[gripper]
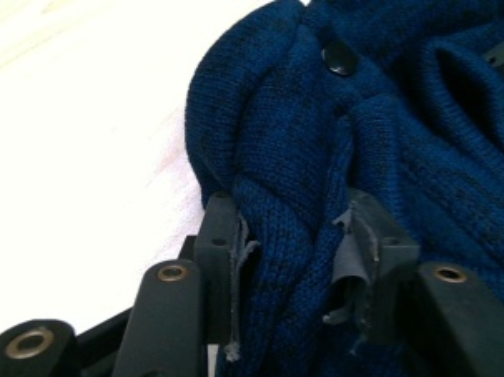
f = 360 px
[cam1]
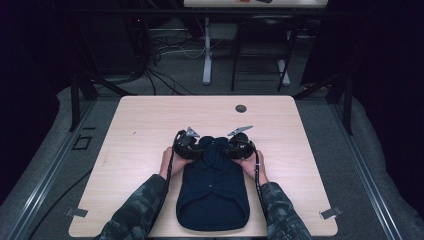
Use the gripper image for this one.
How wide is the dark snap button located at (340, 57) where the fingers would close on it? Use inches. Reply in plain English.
I'd estimate 0.4 in.

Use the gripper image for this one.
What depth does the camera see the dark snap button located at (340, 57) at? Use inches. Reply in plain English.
The dark snap button located at (340, 57) sits about 3.7 in away.

